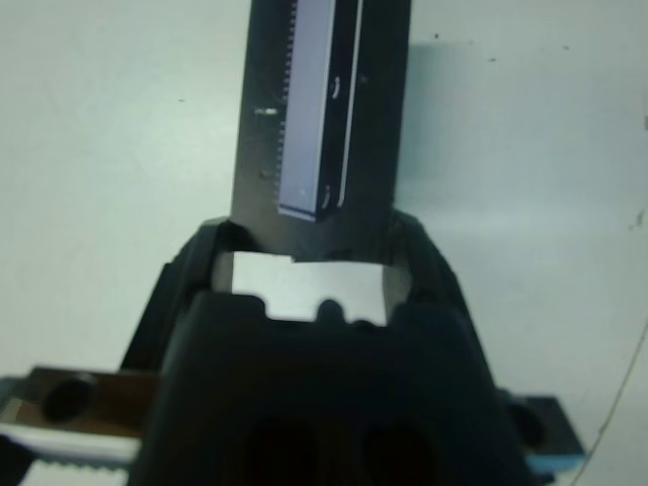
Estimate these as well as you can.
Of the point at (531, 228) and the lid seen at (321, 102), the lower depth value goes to the lid seen at (321, 102).
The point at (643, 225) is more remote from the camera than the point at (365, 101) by 2.2 inches.
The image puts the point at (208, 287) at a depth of 3.0 inches.
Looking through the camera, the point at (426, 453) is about 1.6 inches away.
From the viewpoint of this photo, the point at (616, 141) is 6.0 inches away.
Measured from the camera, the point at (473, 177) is 6.5 inches away.
